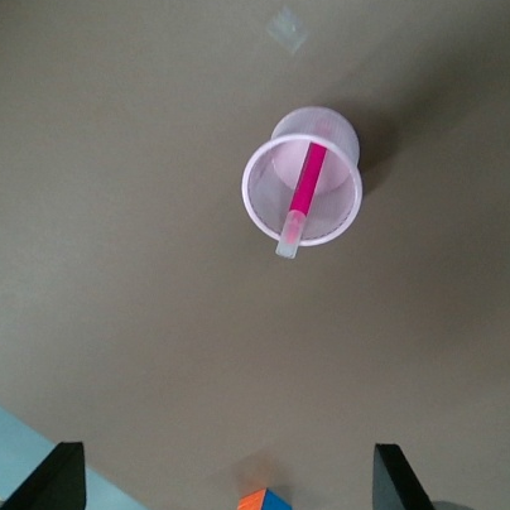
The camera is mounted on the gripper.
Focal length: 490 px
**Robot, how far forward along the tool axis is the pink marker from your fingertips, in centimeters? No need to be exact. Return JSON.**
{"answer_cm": 24}

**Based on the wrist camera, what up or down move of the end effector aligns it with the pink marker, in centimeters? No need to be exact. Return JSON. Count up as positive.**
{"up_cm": 12}

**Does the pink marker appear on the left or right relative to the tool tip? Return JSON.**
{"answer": "right"}

